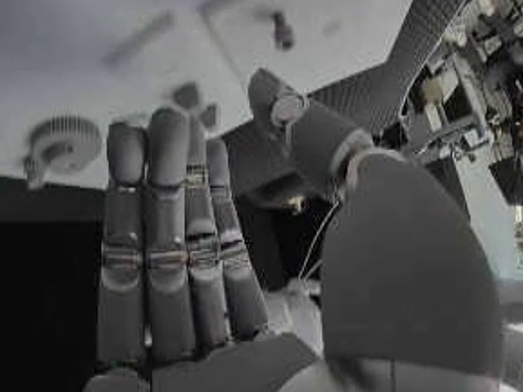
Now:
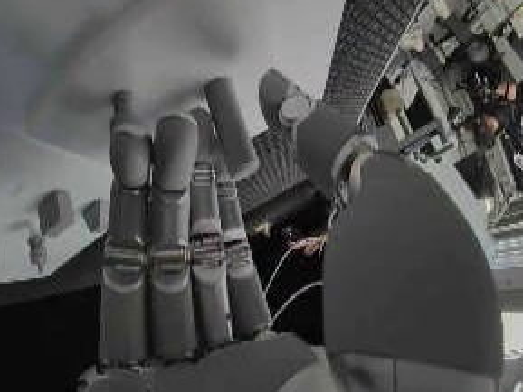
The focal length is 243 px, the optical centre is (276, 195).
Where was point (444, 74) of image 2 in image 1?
[484, 73]
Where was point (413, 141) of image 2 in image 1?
[449, 133]
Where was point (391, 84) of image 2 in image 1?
[432, 74]
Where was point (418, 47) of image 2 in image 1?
[461, 42]
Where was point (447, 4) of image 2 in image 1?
[492, 1]
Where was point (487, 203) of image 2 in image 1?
[518, 211]
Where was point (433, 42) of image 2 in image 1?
[475, 38]
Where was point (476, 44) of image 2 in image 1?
[518, 46]
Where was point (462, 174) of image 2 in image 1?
[495, 176]
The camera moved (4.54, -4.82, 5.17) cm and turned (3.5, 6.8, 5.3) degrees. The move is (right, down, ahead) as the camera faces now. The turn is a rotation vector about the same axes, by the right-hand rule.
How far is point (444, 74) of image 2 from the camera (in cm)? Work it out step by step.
Match in image 1: (484, 73)
Lens distortion: too large to triangulate
Estimated depth ≈ 173.0 cm
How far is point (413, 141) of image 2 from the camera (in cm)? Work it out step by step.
Match in image 1: (449, 133)
Lens distortion: too large to triangulate
Estimated depth ≈ 107.9 cm
